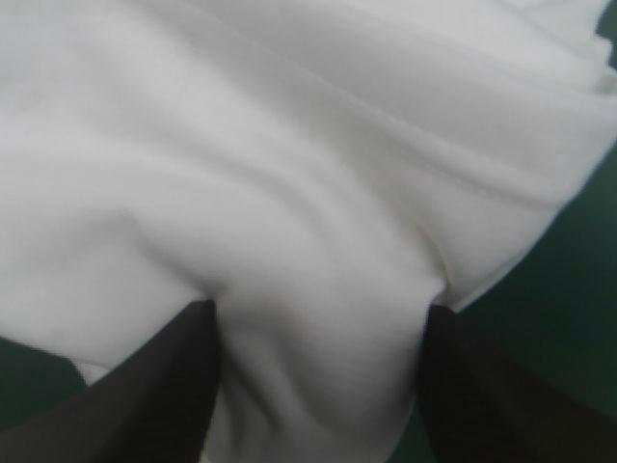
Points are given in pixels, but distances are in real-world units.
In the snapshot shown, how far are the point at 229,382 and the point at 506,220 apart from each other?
80mm

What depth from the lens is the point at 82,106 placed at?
124mm

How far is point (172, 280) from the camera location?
121 millimetres

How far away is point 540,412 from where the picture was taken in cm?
7.2

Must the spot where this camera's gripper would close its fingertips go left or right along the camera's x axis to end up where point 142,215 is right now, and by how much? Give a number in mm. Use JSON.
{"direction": "left", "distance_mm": 42}

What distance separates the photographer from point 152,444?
0.08 metres

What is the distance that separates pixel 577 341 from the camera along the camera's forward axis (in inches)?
4.32

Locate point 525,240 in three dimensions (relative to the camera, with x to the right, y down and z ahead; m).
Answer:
(0.049, 0.007, 0.108)

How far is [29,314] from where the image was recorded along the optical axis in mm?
122

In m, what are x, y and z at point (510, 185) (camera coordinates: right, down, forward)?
(0.044, -0.005, 0.105)

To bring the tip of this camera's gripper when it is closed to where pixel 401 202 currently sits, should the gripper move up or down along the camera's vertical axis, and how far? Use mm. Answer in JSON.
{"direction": "up", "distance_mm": 34}

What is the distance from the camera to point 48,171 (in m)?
0.12

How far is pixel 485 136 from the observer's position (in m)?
0.10

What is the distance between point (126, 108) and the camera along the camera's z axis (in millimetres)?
123

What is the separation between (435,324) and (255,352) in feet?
0.15

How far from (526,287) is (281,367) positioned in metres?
0.06

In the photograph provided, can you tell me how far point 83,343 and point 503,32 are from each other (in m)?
0.12

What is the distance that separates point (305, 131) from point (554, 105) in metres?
0.06

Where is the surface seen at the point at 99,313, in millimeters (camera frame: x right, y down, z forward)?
(-53, 27, 123)

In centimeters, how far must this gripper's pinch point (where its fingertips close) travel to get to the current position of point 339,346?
1.1

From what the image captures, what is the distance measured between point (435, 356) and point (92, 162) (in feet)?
0.31

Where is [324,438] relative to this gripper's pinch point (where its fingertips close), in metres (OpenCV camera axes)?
(0.003, 0.027, 0.002)
